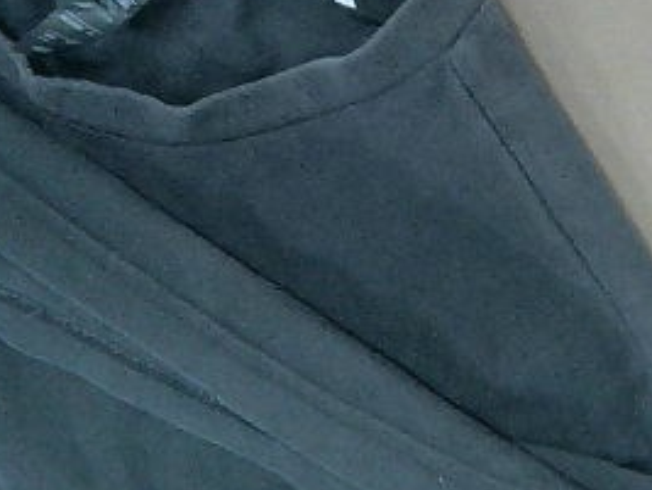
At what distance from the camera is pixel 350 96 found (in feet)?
1.020

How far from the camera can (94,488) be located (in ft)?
1.254

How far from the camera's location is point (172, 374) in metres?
0.356

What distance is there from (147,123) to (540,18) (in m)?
0.120

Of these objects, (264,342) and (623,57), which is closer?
(623,57)

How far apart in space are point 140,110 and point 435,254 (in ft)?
0.320

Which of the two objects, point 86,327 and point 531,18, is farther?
point 86,327

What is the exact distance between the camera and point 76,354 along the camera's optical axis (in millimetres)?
367

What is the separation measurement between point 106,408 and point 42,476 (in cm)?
3.9

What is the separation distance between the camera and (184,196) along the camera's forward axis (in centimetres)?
34.1

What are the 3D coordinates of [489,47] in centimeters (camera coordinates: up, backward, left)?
(5.2, -29.4, -4.3)

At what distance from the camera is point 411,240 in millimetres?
320

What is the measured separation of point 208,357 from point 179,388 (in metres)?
0.017

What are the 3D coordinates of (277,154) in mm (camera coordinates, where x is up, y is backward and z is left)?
(26, -326, 14)

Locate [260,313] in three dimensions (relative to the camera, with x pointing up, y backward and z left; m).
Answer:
(-0.020, -0.338, 0.019)

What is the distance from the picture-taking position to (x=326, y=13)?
310 mm

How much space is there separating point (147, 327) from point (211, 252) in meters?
0.032

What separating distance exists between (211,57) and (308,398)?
104 millimetres

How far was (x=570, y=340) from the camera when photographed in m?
0.314

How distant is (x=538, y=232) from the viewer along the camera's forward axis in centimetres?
30.6

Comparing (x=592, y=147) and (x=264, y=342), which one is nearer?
(x=592, y=147)
